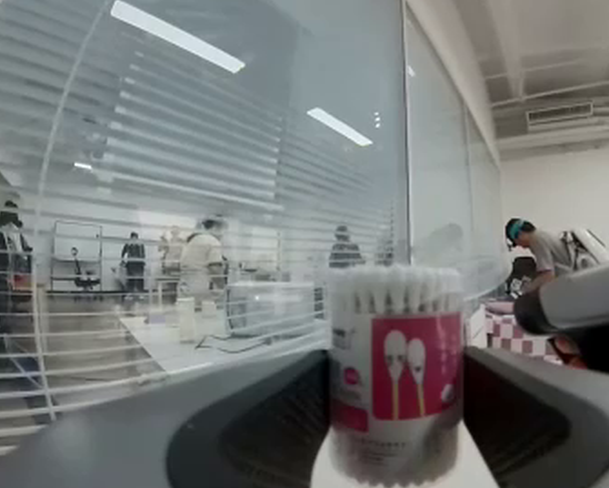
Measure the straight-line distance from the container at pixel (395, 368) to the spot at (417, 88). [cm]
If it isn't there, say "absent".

roughly 120.1 cm

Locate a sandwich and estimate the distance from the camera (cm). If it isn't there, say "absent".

absent

